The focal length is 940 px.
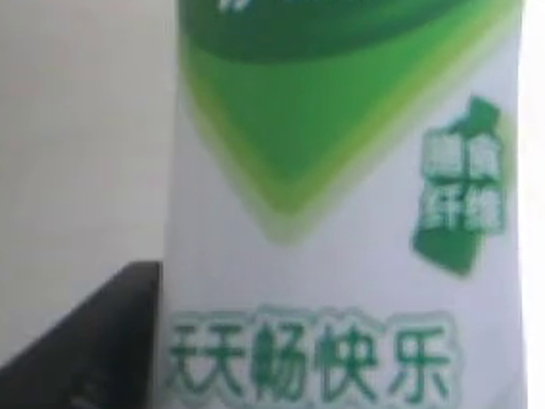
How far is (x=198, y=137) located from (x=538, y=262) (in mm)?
36

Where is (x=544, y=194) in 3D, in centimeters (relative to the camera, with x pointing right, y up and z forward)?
(2.5, 0.1, 8.5)

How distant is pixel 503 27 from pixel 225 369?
4.0 cm

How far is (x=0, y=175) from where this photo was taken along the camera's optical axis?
8.27 inches

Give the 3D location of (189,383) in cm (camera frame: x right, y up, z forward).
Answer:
(-0.7, -1.6, 9.3)

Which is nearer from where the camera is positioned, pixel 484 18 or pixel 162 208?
pixel 484 18

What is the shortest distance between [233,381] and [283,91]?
2.6 cm

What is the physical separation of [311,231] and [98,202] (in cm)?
12.7

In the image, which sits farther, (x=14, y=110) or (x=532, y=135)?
(x=14, y=110)

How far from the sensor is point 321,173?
0.09m

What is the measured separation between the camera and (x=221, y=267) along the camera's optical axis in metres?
0.09

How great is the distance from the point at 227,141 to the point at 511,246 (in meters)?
0.03

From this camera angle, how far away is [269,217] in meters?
0.09

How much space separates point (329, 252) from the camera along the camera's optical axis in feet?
0.28

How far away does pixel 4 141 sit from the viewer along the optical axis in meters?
0.21

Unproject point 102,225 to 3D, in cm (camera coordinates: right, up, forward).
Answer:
(-3.5, -0.4, 20.6)

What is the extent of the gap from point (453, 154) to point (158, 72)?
0.443 ft

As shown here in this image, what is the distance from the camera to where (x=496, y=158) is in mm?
83

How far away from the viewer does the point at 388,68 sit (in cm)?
8.4

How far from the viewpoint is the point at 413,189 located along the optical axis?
8.3cm
